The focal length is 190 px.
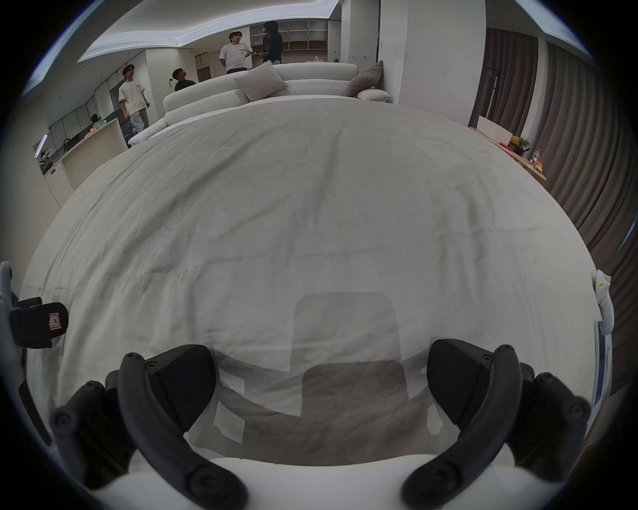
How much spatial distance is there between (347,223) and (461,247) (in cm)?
8.3

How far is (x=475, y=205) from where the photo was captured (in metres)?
0.14

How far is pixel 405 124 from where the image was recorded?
31.0 centimetres

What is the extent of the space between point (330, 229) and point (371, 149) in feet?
0.47

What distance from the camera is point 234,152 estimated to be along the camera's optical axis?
19.3cm

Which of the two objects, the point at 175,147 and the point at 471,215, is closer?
the point at 471,215

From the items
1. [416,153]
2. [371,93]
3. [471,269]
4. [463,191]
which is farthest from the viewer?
[371,93]

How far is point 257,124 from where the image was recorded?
0.921 feet

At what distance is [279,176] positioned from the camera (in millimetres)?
156

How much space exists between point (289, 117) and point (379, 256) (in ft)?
1.14

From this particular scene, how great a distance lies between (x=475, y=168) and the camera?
198 millimetres

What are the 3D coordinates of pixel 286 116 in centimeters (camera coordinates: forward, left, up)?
(31.3, 6.5, 28.1)

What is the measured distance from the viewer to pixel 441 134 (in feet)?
0.97

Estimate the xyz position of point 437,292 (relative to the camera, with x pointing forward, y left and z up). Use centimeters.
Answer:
(9.1, -6.6, -2.0)

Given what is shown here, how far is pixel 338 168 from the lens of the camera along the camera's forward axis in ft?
0.53

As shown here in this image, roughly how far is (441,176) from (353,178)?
107 millimetres

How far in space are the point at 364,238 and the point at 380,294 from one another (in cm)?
3.7

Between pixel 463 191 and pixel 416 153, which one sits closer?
pixel 463 191

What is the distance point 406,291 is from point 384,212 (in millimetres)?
62

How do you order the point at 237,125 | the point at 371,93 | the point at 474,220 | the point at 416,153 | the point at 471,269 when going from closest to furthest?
the point at 471,269, the point at 474,220, the point at 416,153, the point at 237,125, the point at 371,93

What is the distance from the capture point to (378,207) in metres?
0.13

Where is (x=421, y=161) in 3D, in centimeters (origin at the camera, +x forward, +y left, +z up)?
(18.6, -12.2, 11.2)

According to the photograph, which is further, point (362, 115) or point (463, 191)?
point (362, 115)
